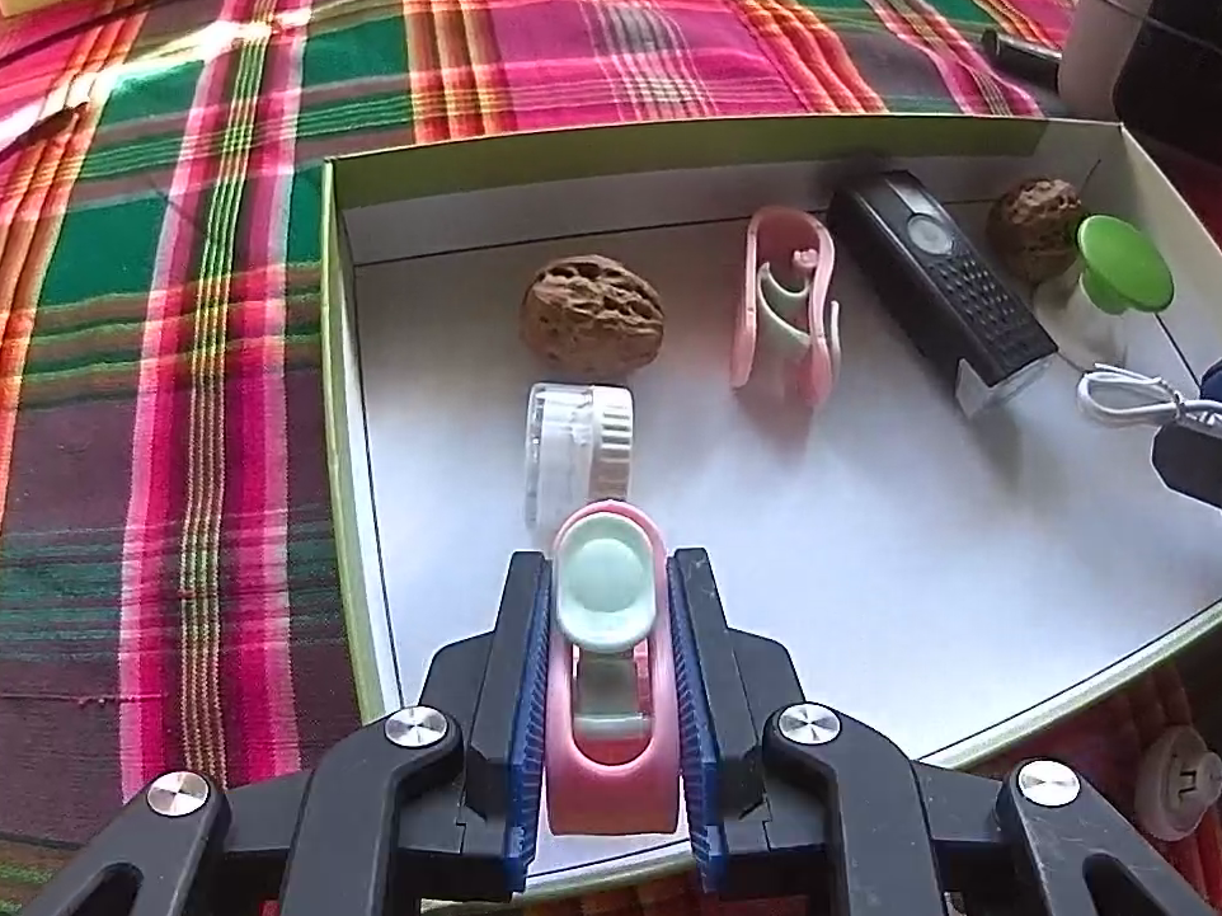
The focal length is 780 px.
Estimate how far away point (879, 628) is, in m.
0.15
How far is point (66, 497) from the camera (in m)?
0.15
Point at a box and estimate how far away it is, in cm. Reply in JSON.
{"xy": [960, 579], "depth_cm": 15.4}
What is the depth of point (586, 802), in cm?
9.4
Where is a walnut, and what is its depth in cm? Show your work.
Location: (587, 310)
Opposite edges: (521, 318), (663, 318)
Apparent size = 663 - 521 = 142 px
Actual size: about 2.9 cm
Distance from the camera = focal length * actual size / apparent size = 780 * 2.9 / 142 = 15.9 cm
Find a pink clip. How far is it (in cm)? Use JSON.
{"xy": [607, 787], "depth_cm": 9.4}
